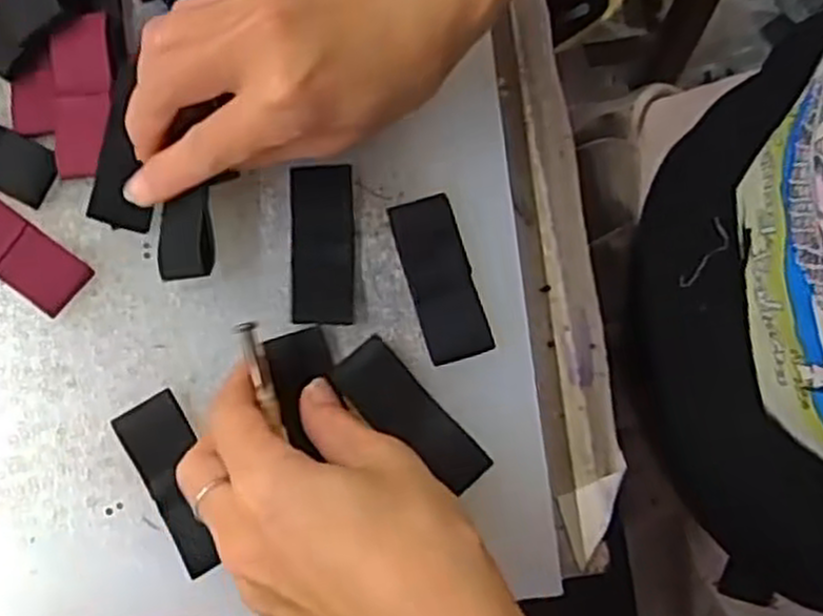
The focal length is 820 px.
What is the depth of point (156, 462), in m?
0.31
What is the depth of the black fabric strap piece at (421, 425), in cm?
31.2
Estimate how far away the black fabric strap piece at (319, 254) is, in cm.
32.7
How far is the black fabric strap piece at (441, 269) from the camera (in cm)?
32.6
